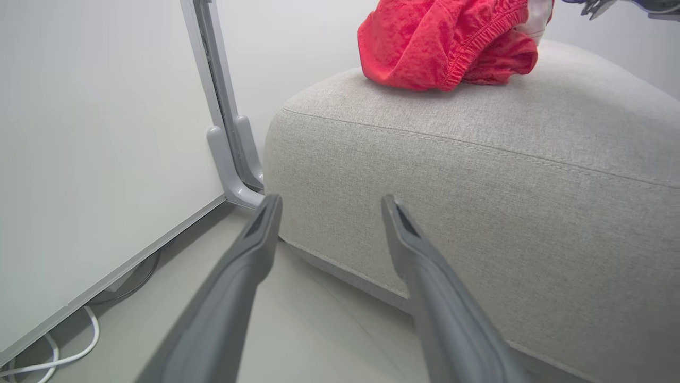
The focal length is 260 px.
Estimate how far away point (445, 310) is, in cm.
6.1
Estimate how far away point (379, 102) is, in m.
0.31
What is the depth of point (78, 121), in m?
0.36
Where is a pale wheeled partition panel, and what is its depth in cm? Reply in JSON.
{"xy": [79, 133], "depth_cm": 36.3}
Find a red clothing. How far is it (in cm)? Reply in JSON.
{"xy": [425, 43], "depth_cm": 26.6}
